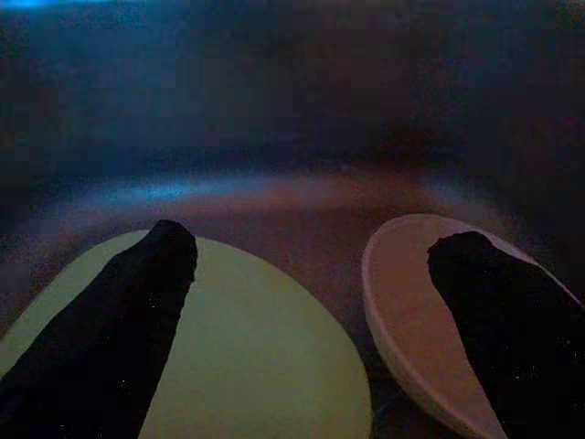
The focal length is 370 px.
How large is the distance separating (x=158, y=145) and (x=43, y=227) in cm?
10.1

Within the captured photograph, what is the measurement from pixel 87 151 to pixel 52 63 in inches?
2.38

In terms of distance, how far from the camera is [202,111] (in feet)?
0.830

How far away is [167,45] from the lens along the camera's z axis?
0.739 feet

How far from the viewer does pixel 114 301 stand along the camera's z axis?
66mm

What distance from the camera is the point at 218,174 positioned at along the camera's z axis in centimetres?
28.6

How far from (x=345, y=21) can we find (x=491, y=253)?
7.51 inches

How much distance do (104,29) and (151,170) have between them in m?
0.098

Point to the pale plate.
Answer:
(412, 311)

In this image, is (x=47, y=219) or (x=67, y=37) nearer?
(x=67, y=37)

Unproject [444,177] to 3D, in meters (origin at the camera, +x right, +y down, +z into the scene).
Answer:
(0.121, -0.029, 0.285)

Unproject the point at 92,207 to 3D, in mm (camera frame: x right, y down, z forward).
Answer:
(-150, -6, 276)

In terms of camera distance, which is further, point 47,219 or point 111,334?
point 47,219

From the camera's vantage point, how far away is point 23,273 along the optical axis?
0.827ft

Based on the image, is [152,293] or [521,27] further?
[521,27]

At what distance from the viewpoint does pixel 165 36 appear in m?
0.222

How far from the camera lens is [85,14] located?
21.0cm

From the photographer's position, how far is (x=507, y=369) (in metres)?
0.071
